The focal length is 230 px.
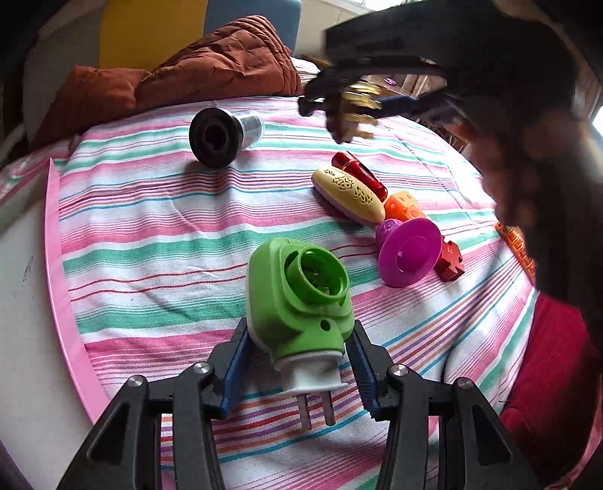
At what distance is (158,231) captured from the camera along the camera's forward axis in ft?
0.457

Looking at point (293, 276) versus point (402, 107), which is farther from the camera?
point (402, 107)

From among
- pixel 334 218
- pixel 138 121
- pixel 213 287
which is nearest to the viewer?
pixel 213 287

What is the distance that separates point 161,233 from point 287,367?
0.123 meters

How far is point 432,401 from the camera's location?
0.061 m

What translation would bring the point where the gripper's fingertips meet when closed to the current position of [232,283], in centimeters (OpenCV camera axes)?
(-4.0, -2.3, 0.4)

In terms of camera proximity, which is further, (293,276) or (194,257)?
(194,257)

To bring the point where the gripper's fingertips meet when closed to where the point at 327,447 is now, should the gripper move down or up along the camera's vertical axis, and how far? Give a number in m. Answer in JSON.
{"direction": "down", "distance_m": 0.060}

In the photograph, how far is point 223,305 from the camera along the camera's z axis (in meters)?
0.126

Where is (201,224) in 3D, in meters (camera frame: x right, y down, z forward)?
(-0.070, -0.028, 0.154)

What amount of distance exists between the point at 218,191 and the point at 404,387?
7.16 inches

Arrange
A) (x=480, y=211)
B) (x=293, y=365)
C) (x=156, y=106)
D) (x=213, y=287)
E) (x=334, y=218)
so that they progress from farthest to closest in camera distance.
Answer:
(x=480, y=211) → (x=156, y=106) → (x=334, y=218) → (x=213, y=287) → (x=293, y=365)

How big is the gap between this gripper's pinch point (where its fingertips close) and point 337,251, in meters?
0.066

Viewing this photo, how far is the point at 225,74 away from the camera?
25.9 centimetres

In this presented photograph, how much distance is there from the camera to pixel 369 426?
0.333 ft

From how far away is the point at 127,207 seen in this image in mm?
144

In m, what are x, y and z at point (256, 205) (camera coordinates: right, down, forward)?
(-0.035, -0.046, 0.179)

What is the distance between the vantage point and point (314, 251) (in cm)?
9.7

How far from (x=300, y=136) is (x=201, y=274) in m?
0.228

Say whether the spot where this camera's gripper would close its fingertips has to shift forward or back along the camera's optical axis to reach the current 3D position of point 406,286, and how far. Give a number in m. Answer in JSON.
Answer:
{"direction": "forward", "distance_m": 0.041}

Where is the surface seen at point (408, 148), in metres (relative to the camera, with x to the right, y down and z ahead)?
(0.205, -0.216, 0.362)

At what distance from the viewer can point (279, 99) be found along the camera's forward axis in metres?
0.334

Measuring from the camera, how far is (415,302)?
6.46 inches

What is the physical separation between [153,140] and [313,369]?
274mm

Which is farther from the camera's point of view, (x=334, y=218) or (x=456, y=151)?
(x=456, y=151)

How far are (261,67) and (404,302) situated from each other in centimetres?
43.4

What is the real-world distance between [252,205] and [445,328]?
0.611 feet
